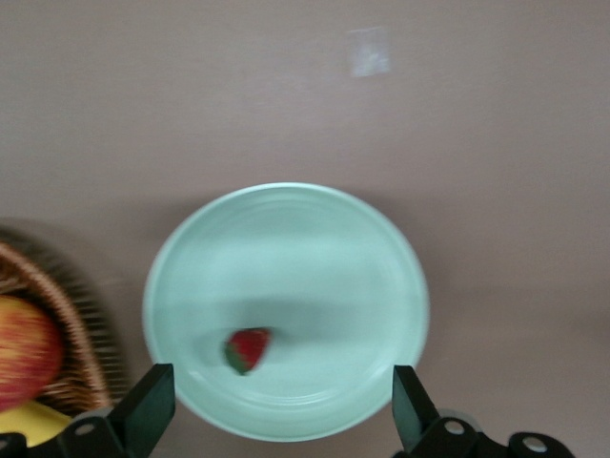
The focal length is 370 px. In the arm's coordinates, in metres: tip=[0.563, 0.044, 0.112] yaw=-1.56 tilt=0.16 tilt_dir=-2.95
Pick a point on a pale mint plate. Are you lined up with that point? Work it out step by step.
Pale mint plate: at (299, 260)
Spot straight below the gripper: (289, 281)
Error right in the image ~ 0.008 m
Error up in the image ~ 0.016 m
Image right, in the arm's axes = (cos(yaw), sin(yaw)) = (cos(-1.56), sin(-1.56)) = (0.011, -1.000)
Image up, in the arm's axes = (-sin(yaw), cos(yaw)) = (1.000, 0.011)
Move = error right * image right + error up * image up = 0.008 * (0.011, -1.000) + 0.016 * (1.000, 0.011) = (0.016, -0.008) m
New position = tip + move = (0.563, 0.044) + (0.016, -0.008) = (0.579, 0.036) m
Distance to move = sqrt(0.016**2 + (-0.008)**2) = 0.018 m
Lined up (within 0.02 m)? 0.018 < 0.02, so yes
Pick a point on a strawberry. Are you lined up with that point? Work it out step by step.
Strawberry: at (246, 343)
Spot straight below the gripper: (289, 281)
Error right in the image ~ -0.031 m
Error up in the image ~ -0.038 m
Image right, in the arm's axes = (cos(yaw), sin(yaw)) = (cos(-1.56), sin(-1.56)) = (0.011, -1.000)
Image up, in the arm's axes = (-sin(yaw), cos(yaw)) = (1.000, 0.011)
Move = error right * image right + error up * image up = -0.031 * (0.011, -1.000) + (-0.038) * (1.000, 0.011) = (-0.038, 0.031) m
New position = tip + move = (0.563, 0.044) + (-0.038, 0.031) = (0.525, 0.075) m
Distance to move = sqrt((-0.038)**2 + 0.031**2) = 0.049 m
Lined up (within 0.02 m)? 0.049 >= 0.02, so no
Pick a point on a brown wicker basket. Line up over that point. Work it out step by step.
Brown wicker basket: at (91, 367)
Spot straight below the gripper: (289, 281)
Error right in the image ~ -0.136 m
Error up in the image ~ -0.047 m
Image right, in the arm's axes = (cos(yaw), sin(yaw)) = (cos(-1.56), sin(-1.56)) = (0.011, -1.000)
Image up, in the arm's axes = (-sin(yaw), cos(yaw)) = (1.000, 0.011)
Move = error right * image right + error up * image up = -0.136 * (0.011, -1.000) + (-0.047) * (1.000, 0.011) = (-0.048, 0.135) m
New position = tip + move = (0.563, 0.044) + (-0.048, 0.135) = (0.515, 0.179) m
Distance to move = sqrt((-0.048)**2 + 0.135**2) = 0.143 m
Already lined up (within 0.02 m)? 0.143 >= 0.02, so no
